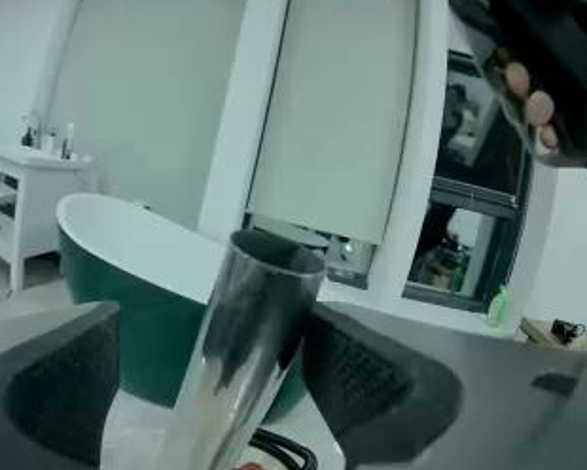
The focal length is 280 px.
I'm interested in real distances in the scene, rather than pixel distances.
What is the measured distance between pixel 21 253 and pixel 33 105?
1.219 m

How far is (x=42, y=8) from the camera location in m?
1.250

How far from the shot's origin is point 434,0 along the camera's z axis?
1228 millimetres

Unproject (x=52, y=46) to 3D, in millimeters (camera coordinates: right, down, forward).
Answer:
(-1800, -1388, 1344)

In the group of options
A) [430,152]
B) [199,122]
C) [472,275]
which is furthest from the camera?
[472,275]

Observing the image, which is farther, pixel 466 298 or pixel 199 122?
pixel 466 298

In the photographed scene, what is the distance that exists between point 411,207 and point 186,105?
1402 mm

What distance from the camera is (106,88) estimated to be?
4.997 feet

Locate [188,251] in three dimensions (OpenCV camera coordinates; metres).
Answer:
(-0.516, 0.095, 1.384)

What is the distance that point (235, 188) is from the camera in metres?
1.479

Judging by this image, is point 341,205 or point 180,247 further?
point 341,205

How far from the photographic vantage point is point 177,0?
1410 mm

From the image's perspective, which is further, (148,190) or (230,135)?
(148,190)

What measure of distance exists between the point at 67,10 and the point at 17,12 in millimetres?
665

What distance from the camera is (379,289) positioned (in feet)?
5.193

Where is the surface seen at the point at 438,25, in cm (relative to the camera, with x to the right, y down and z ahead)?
(84.1, -103.3, 125.4)

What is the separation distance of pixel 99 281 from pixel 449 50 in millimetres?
2123

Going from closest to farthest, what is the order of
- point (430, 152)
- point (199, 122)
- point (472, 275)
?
1. point (430, 152)
2. point (199, 122)
3. point (472, 275)

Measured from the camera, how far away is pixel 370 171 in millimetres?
1596

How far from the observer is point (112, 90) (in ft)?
5.008

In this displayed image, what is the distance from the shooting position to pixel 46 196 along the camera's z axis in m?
1.191

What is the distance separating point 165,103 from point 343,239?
1395 millimetres

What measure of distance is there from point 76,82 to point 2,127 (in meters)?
0.815
